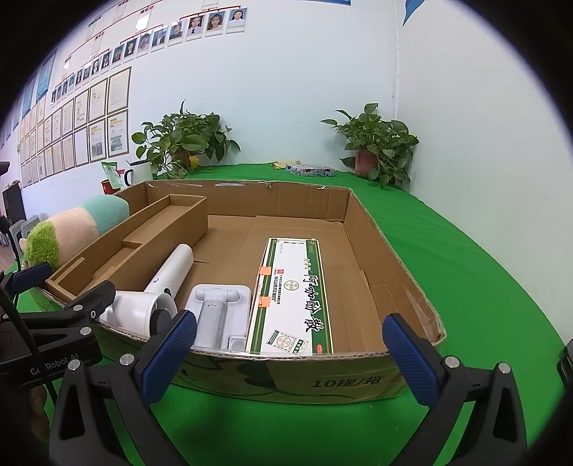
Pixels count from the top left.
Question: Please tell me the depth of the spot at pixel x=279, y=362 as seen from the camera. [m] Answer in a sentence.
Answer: The range from the camera to the spot at pixel x=279, y=362 is 0.107 meters.

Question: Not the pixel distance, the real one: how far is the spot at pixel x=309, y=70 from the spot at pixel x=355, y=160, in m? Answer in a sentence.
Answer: The real-world distance between the spot at pixel x=309, y=70 and the spot at pixel x=355, y=160 is approximately 0.559 meters.

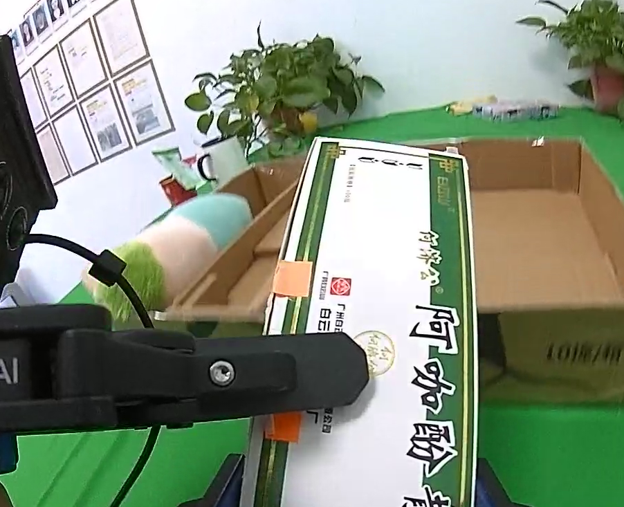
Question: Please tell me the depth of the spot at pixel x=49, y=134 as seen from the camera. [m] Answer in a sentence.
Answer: The range from the camera to the spot at pixel x=49, y=134 is 1.828 meters.

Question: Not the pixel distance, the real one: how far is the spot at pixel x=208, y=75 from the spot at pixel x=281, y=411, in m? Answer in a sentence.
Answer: The real-world distance between the spot at pixel x=208, y=75 and the spot at pixel x=281, y=411 is approximately 1.298 meters.

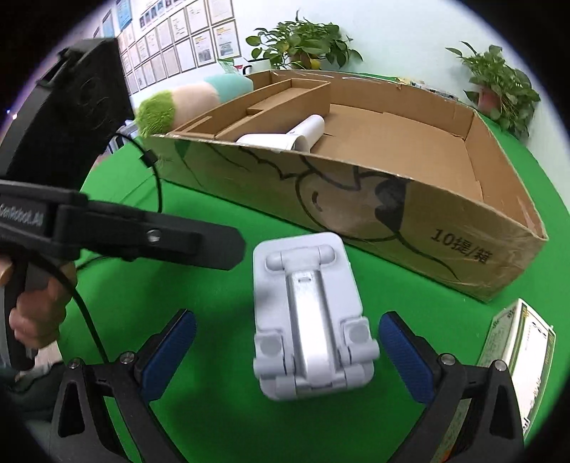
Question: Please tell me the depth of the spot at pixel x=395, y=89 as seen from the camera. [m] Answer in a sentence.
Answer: The range from the camera to the spot at pixel x=395, y=89 is 0.307 meters.

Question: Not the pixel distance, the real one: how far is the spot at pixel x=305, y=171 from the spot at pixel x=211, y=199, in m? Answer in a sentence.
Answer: The real-world distance between the spot at pixel x=305, y=171 and the spot at pixel x=211, y=199 is approximately 0.131 meters.

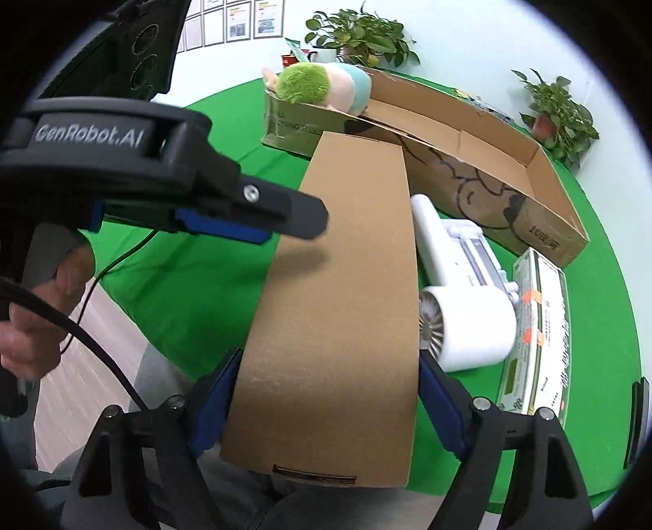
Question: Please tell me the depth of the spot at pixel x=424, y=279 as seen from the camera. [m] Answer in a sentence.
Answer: The range from the camera to the spot at pixel x=424, y=279 is 0.191 meters.

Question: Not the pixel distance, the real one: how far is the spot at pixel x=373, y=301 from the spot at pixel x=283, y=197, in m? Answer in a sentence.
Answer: The real-world distance between the spot at pixel x=373, y=301 and the spot at pixel x=283, y=197 is approximately 0.063 meters.

